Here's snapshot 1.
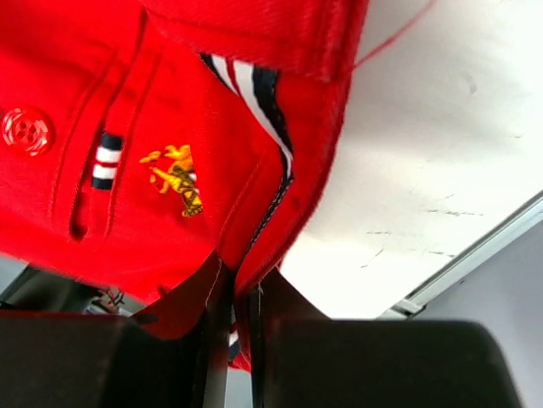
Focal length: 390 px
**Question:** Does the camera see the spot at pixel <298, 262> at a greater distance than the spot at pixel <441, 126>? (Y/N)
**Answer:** Y

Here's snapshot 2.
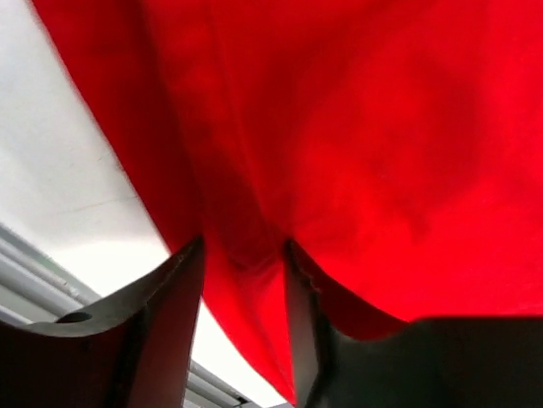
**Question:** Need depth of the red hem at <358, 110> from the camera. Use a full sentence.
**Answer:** In this image, the depth of the red hem at <358, 110> is roughly 11.6 centimetres.

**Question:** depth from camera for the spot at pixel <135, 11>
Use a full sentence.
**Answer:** Seen from the camera, the spot at pixel <135, 11> lies at a depth of 9.0 centimetres.

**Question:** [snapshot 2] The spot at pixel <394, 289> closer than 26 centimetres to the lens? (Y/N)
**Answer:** Y

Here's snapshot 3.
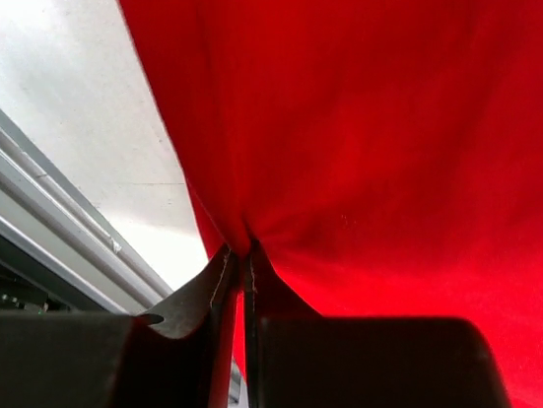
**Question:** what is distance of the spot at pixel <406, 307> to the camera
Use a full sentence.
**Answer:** In this image, the depth of the spot at pixel <406, 307> is roughly 15.8 centimetres.

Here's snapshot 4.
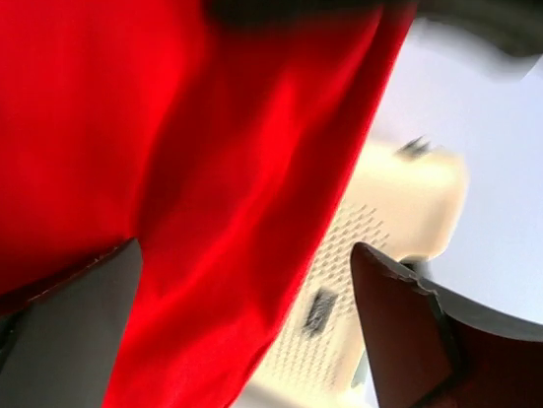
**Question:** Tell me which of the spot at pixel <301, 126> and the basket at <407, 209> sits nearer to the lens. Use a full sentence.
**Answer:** In the comparison between the spot at pixel <301, 126> and the basket at <407, 209>, the closer to the camera is the spot at pixel <301, 126>.

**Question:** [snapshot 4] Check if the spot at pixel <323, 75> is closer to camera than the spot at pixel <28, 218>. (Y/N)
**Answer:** N

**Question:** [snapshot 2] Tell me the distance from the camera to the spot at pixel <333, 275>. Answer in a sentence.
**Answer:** The distance between the camera and the spot at pixel <333, 275> comes out to 16.7 centimetres.

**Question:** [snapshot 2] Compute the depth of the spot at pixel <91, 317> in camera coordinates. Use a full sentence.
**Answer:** In camera coordinates, the spot at pixel <91, 317> has a depth of 7.3 centimetres.

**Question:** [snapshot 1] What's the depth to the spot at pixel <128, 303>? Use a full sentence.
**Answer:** Measured from the camera, the spot at pixel <128, 303> is 36.8 centimetres away.

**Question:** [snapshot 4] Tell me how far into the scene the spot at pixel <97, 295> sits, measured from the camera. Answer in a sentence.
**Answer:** The distance between the camera and the spot at pixel <97, 295> comes out to 10.9 centimetres.

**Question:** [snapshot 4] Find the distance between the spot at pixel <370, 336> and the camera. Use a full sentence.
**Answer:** The camera is separated from the spot at pixel <370, 336> by 12.4 centimetres.

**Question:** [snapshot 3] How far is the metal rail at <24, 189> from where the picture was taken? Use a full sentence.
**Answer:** Measured from the camera, the metal rail at <24, 189> is 16.1 centimetres away.

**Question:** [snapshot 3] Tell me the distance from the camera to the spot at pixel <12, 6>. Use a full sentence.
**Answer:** The depth at the spot at pixel <12, 6> is 7.6 centimetres.

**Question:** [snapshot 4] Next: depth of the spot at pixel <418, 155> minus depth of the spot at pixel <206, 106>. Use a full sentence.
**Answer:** The depth of the spot at pixel <418, 155> exceeds that of the spot at pixel <206, 106> by 26.5 centimetres.

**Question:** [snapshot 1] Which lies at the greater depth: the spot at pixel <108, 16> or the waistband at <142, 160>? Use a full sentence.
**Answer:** Looking at the spot at pixel <108, 16> and the waistband at <142, 160>, the one further back is the waistband at <142, 160>.

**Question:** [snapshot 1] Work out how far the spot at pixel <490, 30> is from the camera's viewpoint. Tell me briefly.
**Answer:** The spot at pixel <490, 30> sits 12.9 centimetres from the camera.

